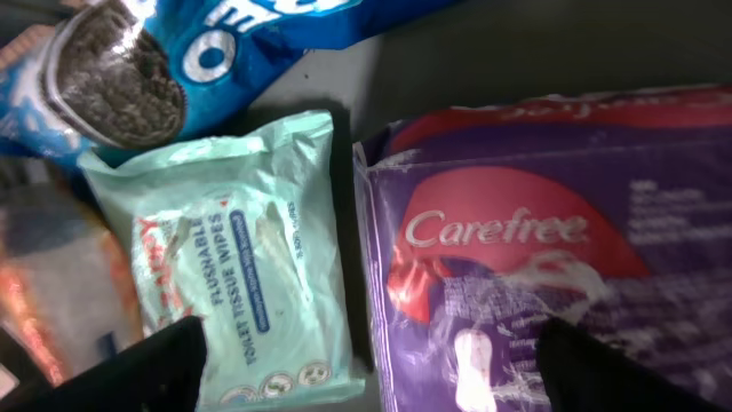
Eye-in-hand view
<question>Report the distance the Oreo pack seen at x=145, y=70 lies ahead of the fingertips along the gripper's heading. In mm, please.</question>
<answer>About 38 millimetres.</answer>
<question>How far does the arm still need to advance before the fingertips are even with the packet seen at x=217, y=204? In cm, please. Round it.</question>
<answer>4 centimetres from the fingertips.</answer>
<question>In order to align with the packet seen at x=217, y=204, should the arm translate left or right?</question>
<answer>Confirmed: left.</answer>
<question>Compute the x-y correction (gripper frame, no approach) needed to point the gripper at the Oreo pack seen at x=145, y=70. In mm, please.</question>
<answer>You'd move 61 millimetres left and 61 millimetres up.</answer>
